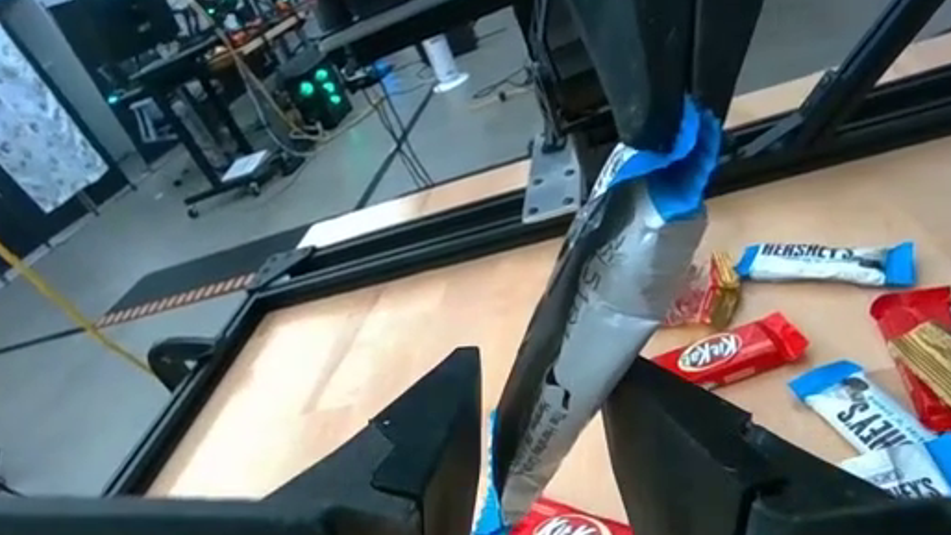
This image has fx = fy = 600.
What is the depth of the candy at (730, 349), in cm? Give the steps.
Actual size ~ 2.6 cm
Opposite edges: (725, 334), (740, 378)
Apparent size = sqrt((740 - 725)**2 + (378 - 334)**2) = 46 px
Depth = focal length * actual size / apparent size = 600 * 2.6 / 46 = 33.9 cm
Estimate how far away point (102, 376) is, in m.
2.71
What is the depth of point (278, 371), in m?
0.50
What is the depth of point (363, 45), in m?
1.06
